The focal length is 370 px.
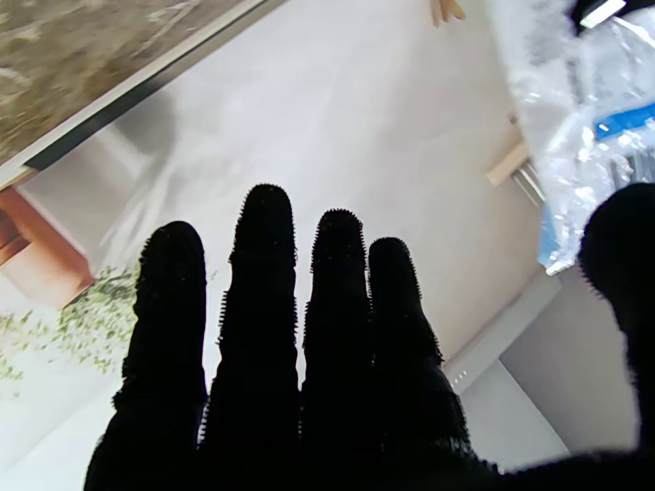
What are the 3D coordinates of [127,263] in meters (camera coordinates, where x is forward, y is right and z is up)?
(0.523, -0.274, -0.025)

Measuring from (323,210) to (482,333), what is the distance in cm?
35.2

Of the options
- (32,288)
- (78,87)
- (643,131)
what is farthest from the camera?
(32,288)

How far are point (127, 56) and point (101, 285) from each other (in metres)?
0.296

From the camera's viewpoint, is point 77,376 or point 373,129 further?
point 373,129

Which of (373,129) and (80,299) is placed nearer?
(80,299)

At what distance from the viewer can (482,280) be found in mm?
648

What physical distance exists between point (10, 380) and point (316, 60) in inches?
24.44

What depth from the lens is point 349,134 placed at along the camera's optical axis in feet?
1.984

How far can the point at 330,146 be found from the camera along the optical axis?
598mm

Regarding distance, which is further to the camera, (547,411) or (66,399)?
(547,411)

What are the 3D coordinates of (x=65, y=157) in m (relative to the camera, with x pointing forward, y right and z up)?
(0.496, -0.342, 0.116)

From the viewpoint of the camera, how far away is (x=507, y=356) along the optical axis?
0.658 m

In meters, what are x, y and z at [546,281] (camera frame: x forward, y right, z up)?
(0.672, 0.405, -0.067)

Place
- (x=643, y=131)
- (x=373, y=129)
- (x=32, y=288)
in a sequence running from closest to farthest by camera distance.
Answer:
(x=643, y=131) → (x=32, y=288) → (x=373, y=129)

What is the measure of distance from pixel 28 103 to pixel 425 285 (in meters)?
0.558

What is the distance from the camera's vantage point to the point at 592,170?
17.4 cm

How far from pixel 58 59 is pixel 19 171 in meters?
0.214

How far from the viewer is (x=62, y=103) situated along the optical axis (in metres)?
0.387

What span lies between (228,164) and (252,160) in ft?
0.114

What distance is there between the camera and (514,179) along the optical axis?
0.664m

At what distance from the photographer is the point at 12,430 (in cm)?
49.5

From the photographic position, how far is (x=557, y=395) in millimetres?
677
